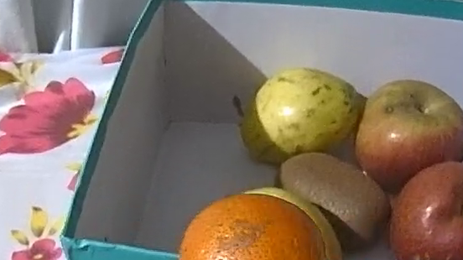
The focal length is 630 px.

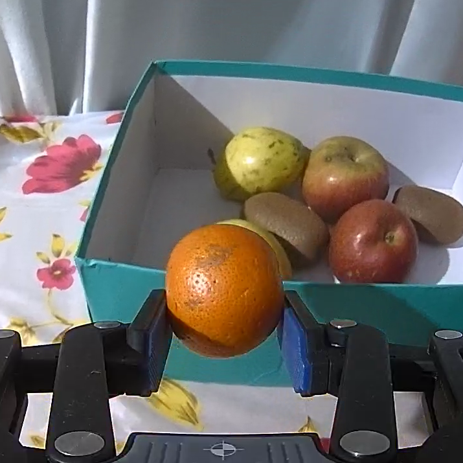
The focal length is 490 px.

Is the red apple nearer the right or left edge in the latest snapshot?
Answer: right
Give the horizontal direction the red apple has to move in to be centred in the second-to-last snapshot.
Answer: left
